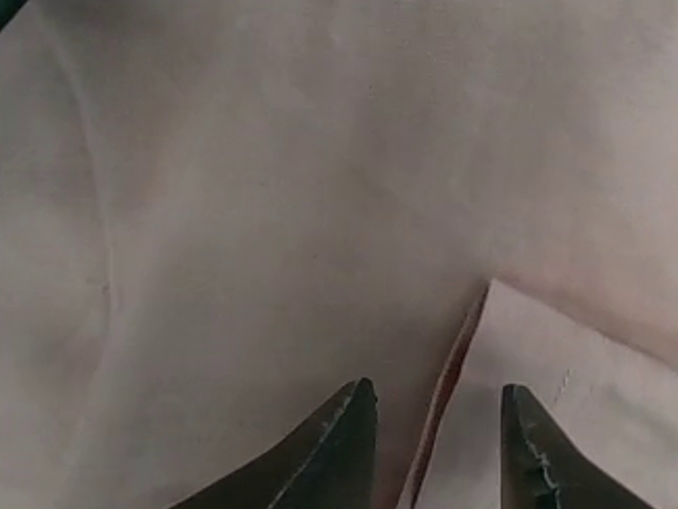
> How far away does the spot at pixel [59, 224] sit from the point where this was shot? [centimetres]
Close to 17.8 cm.
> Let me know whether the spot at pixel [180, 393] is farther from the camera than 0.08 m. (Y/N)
Y
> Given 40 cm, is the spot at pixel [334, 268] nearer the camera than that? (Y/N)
Y
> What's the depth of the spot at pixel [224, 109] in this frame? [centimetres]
Roughly 16.8 cm from the viewpoint.
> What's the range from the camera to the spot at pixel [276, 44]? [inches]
The camera is 6.5 in from the spot at pixel [276, 44].
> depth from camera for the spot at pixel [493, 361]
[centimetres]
It's roughly 17.0 cm from the lens.
